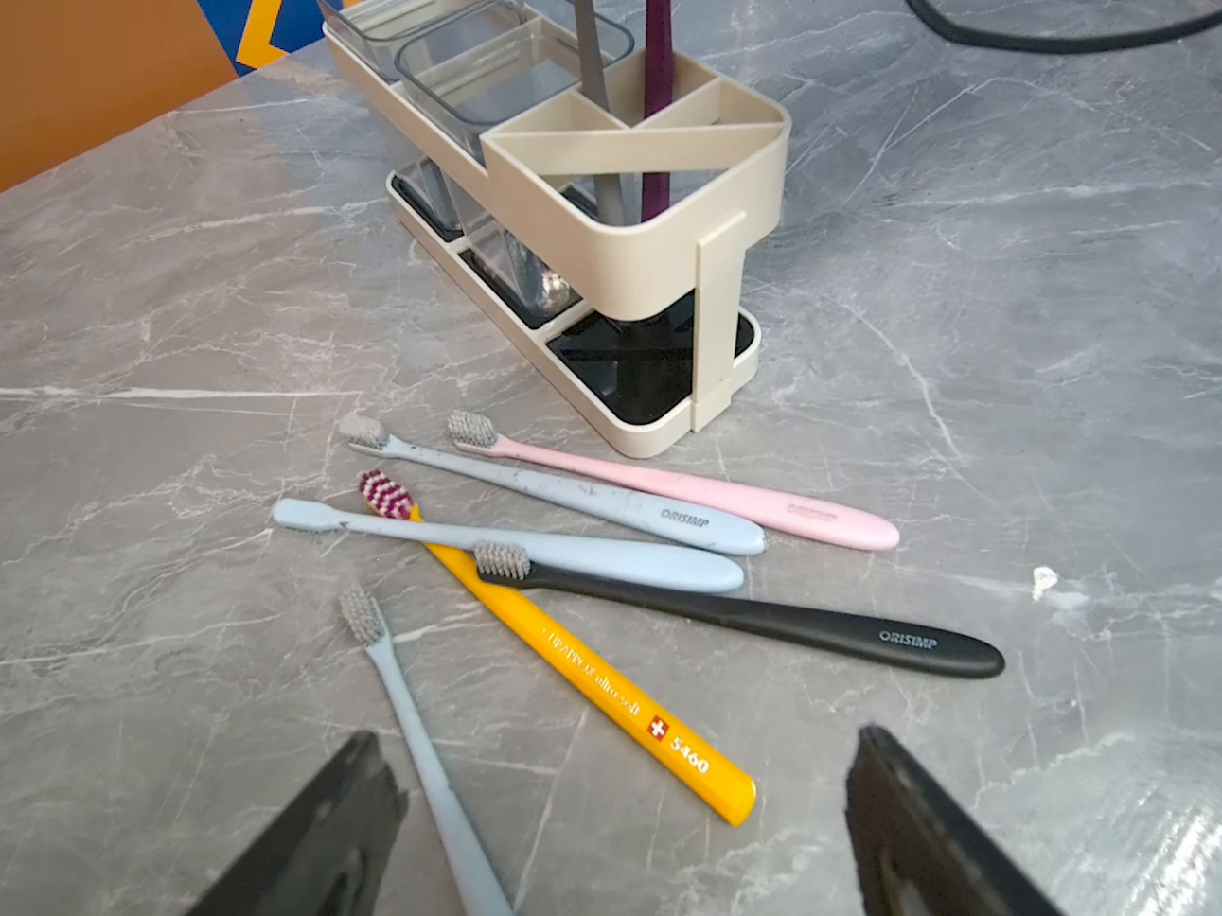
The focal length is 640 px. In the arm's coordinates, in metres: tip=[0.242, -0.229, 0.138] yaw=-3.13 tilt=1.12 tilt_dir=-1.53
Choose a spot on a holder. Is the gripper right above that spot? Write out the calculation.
Holder: pixel (658, 259)
Spot straight below the gripper: (649, 844)
Error right in the picture ≈ 0.008 m
Error up in the picture ≈ 0.129 m
Picture right, in the arm's axes = (cos(yaw), sin(yaw)) = (cos(-3.13), sin(-3.13)) = (-1.000, -0.012)
Picture up, in the arm's axes = (-sin(yaw), cos(yaw)) = (0.012, -1.000)
Move = error right × picture right + error up × picture up = 0.008 × (-1.000, -0.012) + 0.129 × (0.012, -1.000) = (-0.006, -0.129) m
Goal = tip + move = (0.242, -0.229) + (-0.006, -0.129) = (0.236, -0.358) m
Distance to move = √((-0.006)² + (-0.129)²) = 0.129 m
Lined up (within 0.02 m)? 0.129 ≥ 0.02, so no
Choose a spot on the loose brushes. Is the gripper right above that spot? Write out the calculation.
Loose brushes: pixel (596, 548)
Spot straight below the gripper: (649, 844)
Error right in the picture ≈ -0.018 m
Error up in the picture ≈ 0.087 m
Picture right, in the arm's axes = (cos(yaw), sin(yaw)) = (cos(-3.13), sin(-3.13)) = (-1.000, -0.012)
Picture up, in the arm's axes = (-sin(yaw), cos(yaw)) = (0.012, -1.000)
Move = error right × picture right + error up × picture up = -0.018 × (-1.000, -0.012) + 0.087 × (0.012, -1.000) = (0.019, -0.087) m
Goal = tip + move = (0.242, -0.229) + (0.019, -0.087) = (0.261, -0.316) m
Distance to move = √(0.019² + (-0.087)²) = 0.089 m
Lined up (within 0.02 m)? 0.089 ≥ 0.02, so no
